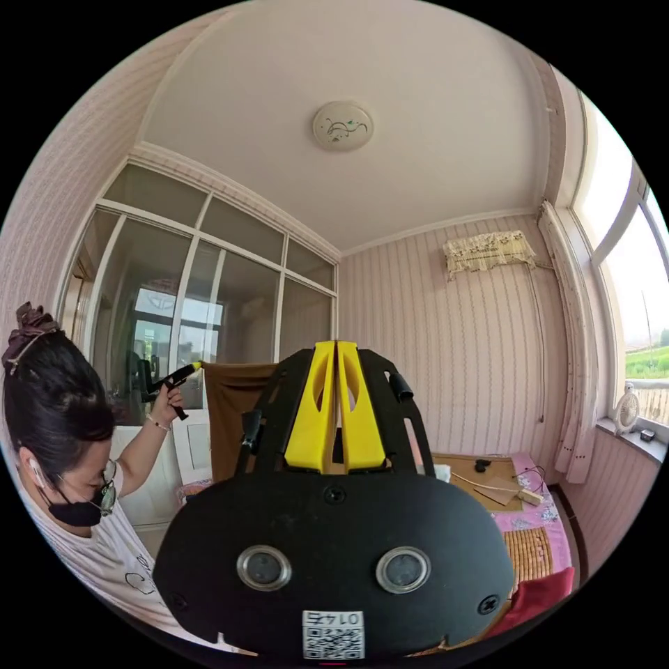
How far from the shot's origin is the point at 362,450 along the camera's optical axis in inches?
2.39

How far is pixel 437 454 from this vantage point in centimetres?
141.2

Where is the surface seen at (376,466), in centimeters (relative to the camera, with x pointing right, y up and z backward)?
(1.4, -4.2, -5.7)

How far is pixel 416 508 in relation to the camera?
39 millimetres

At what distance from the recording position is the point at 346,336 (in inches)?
91.32

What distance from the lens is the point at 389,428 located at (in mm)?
67

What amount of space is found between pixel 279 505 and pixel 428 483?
0.043m

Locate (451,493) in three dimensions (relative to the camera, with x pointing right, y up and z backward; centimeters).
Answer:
(3.4, -4.5, -4.1)

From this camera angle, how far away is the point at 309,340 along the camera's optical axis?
2.152 m

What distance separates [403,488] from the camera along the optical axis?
44 mm

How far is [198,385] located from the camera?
1.179 metres

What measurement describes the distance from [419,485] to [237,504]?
0.173ft

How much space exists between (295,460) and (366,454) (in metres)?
0.024

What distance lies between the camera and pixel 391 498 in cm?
4.2

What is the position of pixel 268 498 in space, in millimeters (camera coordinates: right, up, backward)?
(-19, -44, -42)

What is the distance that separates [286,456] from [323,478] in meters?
0.017
